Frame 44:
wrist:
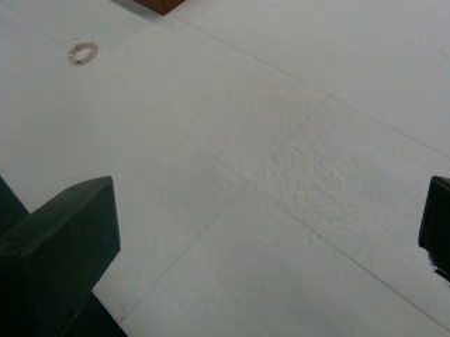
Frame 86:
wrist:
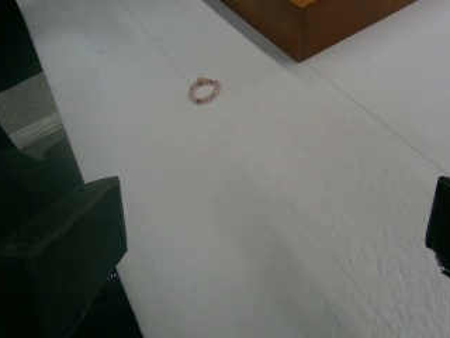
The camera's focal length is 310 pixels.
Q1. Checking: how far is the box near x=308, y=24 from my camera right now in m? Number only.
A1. 0.23

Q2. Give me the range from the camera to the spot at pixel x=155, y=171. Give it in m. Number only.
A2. 0.22

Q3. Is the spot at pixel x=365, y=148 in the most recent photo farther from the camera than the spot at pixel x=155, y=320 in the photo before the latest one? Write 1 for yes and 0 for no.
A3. 1

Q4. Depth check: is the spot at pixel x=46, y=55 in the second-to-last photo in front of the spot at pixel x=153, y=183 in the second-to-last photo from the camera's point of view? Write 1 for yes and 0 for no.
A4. 0

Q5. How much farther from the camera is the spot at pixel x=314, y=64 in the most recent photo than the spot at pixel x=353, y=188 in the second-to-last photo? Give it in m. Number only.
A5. 0.07

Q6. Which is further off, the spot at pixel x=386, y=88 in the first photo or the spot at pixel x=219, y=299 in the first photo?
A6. spot at pixel x=386, y=88 in the first photo

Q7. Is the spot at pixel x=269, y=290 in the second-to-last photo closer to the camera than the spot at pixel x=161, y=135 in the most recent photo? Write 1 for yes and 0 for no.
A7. 1

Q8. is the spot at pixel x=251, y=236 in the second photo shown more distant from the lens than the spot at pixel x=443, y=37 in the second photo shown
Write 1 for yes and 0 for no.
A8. 0

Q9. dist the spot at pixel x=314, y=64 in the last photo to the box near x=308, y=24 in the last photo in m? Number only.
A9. 0.03

